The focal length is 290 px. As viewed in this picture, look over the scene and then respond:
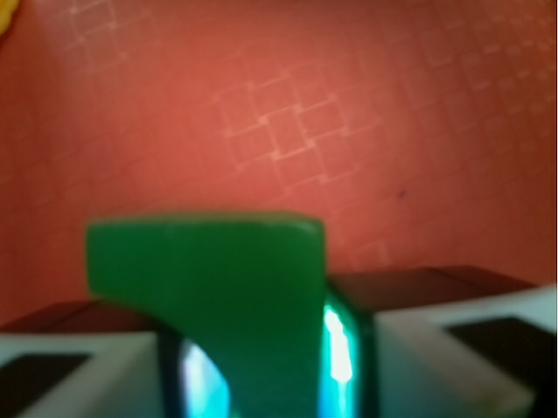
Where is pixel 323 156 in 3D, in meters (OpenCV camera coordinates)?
(0.015, -0.015, 0.075)

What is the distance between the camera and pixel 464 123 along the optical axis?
76 millimetres

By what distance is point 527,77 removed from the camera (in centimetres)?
7.6

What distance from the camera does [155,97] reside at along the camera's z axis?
0.242 ft

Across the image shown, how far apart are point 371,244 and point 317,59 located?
0.051 metres

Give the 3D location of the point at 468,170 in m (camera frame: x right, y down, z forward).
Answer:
(0.056, -0.012, 0.076)

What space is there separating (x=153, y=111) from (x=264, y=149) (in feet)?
0.101

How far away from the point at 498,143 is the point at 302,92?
0.188 ft

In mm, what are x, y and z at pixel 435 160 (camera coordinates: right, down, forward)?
(46, -14, 76)

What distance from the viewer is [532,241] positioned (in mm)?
77

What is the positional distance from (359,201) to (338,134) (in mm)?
18

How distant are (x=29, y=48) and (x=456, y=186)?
0.124 m

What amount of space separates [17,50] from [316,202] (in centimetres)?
9.4

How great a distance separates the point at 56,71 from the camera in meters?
0.072

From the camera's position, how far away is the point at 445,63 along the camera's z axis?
0.076 metres

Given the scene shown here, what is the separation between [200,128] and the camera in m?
0.074

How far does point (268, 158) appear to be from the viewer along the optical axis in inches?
2.94

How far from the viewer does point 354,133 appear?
75 millimetres
